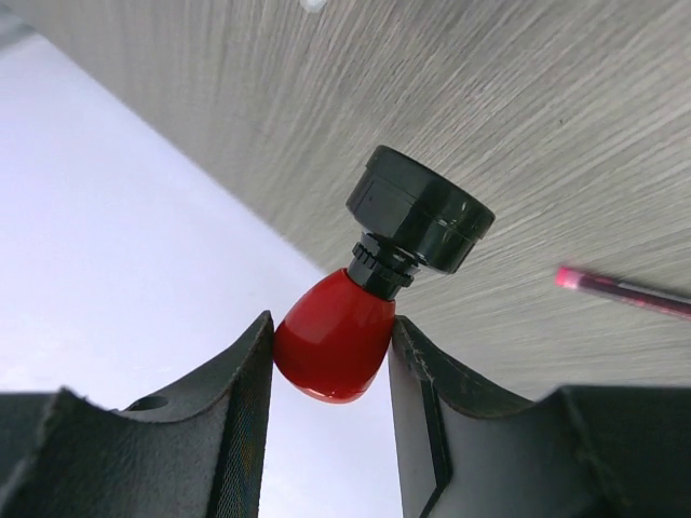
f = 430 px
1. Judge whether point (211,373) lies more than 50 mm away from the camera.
Yes
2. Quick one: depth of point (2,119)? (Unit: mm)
361 mm
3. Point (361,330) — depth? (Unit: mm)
124 mm
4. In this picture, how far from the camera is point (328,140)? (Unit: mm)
259 mm
